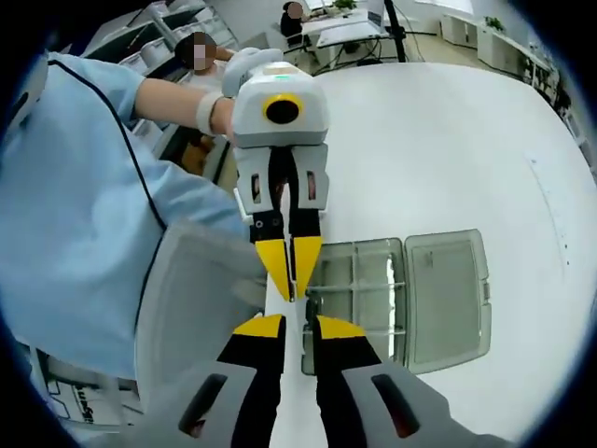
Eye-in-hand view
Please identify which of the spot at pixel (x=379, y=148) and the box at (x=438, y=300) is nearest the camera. box at (x=438, y=300)
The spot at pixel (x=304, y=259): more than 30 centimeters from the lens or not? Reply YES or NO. NO.
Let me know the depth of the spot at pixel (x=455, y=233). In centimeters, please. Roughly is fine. 19
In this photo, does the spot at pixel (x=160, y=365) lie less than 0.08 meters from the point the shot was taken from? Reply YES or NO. NO.
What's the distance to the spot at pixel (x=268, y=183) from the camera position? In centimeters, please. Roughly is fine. 15
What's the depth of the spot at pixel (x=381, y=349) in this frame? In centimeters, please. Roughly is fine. 20
